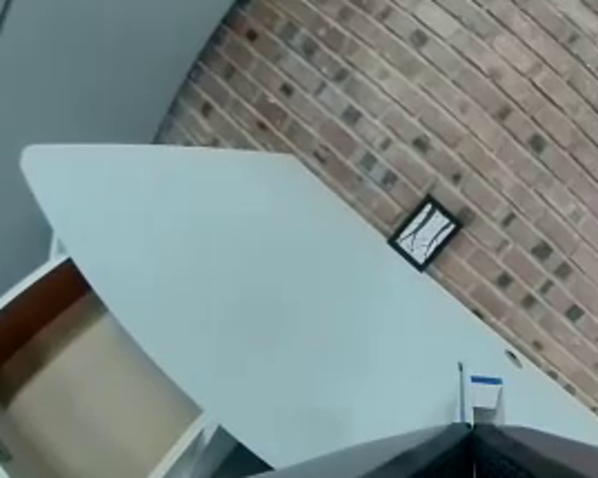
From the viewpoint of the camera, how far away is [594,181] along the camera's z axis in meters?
0.55

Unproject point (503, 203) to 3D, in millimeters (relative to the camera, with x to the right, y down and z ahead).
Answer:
(452, -91, 668)

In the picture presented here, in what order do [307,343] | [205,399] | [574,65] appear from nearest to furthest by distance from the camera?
1. [205,399]
2. [307,343]
3. [574,65]

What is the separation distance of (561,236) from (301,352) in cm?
64.8

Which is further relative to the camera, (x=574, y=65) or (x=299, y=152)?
(x=299, y=152)

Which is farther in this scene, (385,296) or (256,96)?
(256,96)

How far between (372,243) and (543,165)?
0.44 m

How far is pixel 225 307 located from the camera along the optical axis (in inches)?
15.17

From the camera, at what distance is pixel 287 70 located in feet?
2.87

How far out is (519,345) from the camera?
701 millimetres

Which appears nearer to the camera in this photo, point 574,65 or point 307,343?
point 307,343

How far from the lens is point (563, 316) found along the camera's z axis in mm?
632

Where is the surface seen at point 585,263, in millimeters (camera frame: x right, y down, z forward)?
(655, 50, 587)

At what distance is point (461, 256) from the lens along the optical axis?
2.424ft

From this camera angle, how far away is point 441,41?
679 millimetres

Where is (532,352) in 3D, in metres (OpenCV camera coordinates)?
(0.574, 0.301, 0.686)

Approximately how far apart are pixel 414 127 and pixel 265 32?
0.49m

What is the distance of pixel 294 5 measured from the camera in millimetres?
841

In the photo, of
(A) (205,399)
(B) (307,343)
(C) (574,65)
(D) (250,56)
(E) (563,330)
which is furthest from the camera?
(D) (250,56)

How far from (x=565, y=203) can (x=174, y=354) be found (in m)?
0.78

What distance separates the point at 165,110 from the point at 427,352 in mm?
930

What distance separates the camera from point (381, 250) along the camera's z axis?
2.452 ft

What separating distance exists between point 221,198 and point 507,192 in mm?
589
